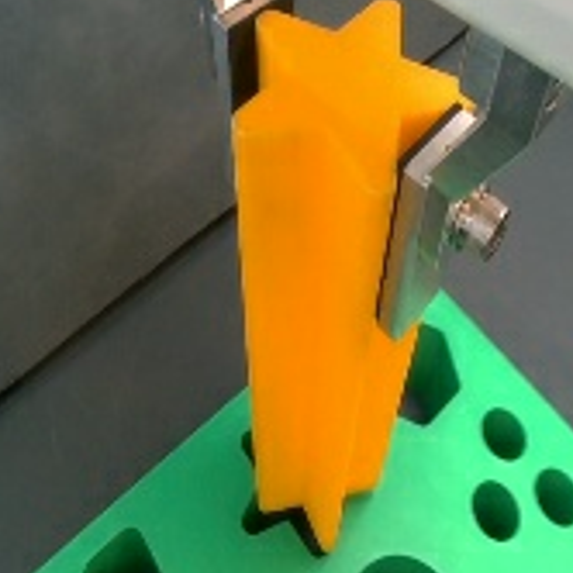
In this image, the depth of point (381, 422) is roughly 19 centimetres.
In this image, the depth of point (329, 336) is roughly 15 centimetres.
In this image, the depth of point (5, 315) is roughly 31 centimetres.
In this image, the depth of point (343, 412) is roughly 16 centimetres.
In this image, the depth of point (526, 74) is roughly 10 centimetres.
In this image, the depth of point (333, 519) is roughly 20 centimetres.
